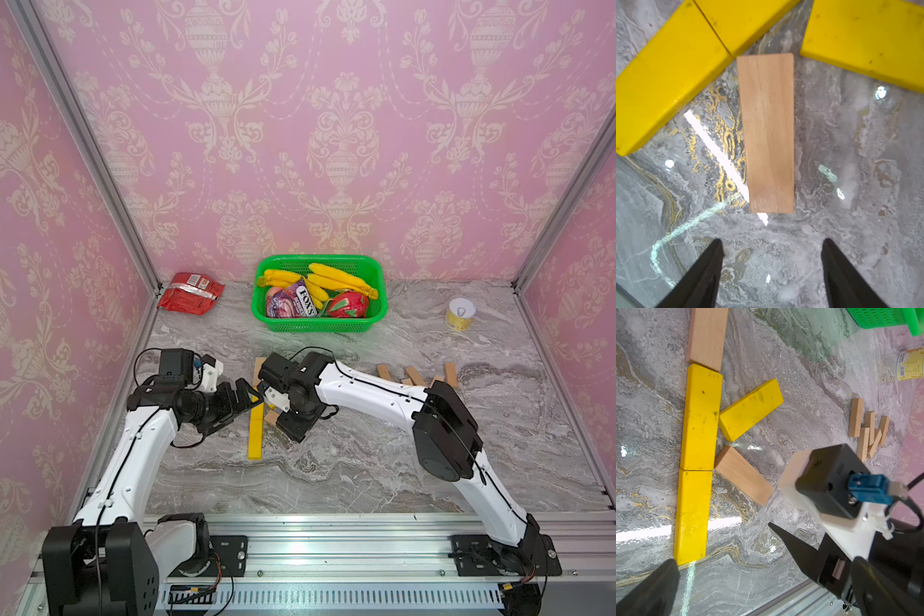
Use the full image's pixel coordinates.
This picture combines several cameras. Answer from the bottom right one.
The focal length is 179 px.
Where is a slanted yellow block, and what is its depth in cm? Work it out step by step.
Pixel: (750, 408)
Opposite edges: (743, 397), (759, 421)
Size in the image = sqrt((759 - 743)^2 + (421 - 397)^2) = 29 px
True size ≈ 3.1 cm
Depth = focal length * true size / size in the image = 179 * 3.1 / 29 = 19.1 cm
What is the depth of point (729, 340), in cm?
19.0
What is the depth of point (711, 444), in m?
0.179
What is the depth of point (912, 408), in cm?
71.4
